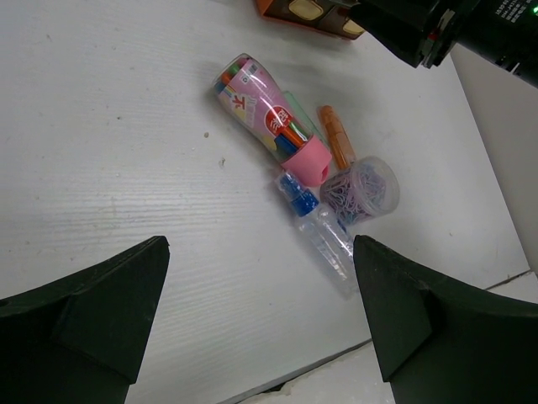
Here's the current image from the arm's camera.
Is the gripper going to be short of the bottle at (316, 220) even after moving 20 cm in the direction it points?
No
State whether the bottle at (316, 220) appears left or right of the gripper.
right
